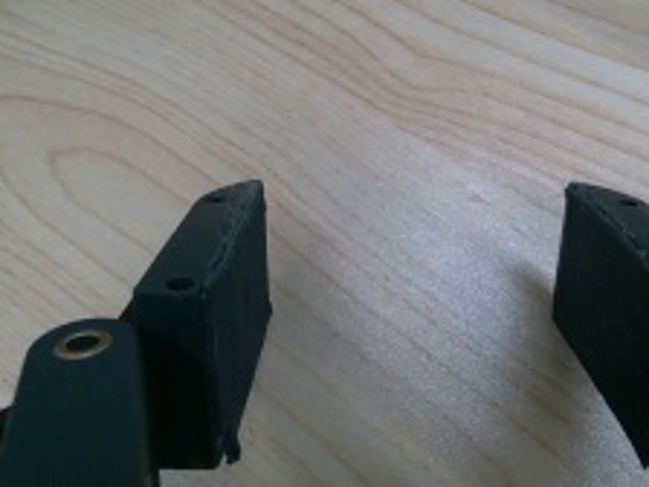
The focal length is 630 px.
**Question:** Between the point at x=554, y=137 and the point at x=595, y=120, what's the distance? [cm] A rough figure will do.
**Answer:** 1 centimeter

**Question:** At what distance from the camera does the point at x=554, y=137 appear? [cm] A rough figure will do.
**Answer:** 12 centimeters

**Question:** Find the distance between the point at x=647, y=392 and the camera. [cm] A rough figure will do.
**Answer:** 7 centimeters

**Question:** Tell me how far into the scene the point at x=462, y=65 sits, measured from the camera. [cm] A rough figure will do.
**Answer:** 13 centimeters

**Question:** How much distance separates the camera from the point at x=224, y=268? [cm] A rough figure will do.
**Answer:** 7 centimeters

